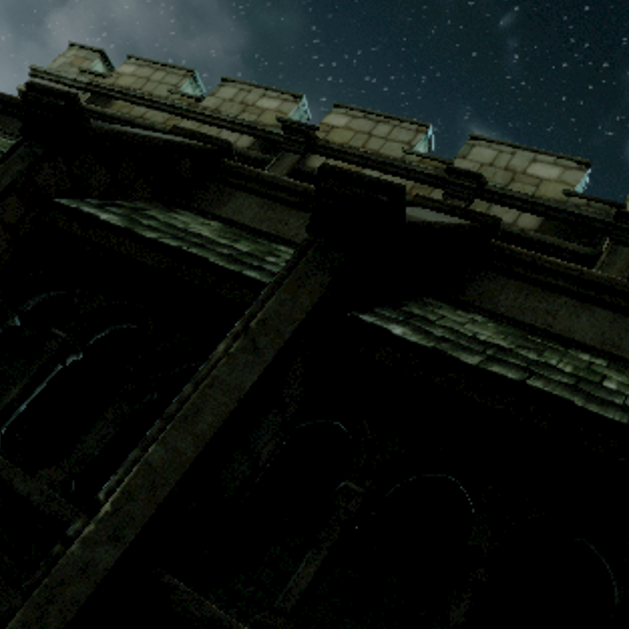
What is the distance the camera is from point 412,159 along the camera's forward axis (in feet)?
42.5

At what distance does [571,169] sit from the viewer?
12.2 metres

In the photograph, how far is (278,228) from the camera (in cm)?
787

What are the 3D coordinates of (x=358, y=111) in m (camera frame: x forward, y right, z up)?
(14.17, 0.80, 3.95)

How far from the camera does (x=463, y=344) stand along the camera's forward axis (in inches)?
204

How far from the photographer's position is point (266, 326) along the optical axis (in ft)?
15.6

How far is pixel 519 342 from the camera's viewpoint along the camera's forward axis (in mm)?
5690

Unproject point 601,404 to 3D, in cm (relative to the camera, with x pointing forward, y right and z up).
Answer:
(453, 195, -65)

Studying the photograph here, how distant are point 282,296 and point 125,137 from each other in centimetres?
336

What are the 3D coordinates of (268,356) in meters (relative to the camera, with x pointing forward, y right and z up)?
(4.56, -0.35, -0.32)

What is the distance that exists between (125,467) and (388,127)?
11.0 meters

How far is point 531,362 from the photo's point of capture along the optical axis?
16.8 feet

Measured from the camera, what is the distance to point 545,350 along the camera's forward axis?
220 inches

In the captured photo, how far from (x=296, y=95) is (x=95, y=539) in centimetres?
1254

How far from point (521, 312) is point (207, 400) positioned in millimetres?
3573

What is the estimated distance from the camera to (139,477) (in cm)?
405
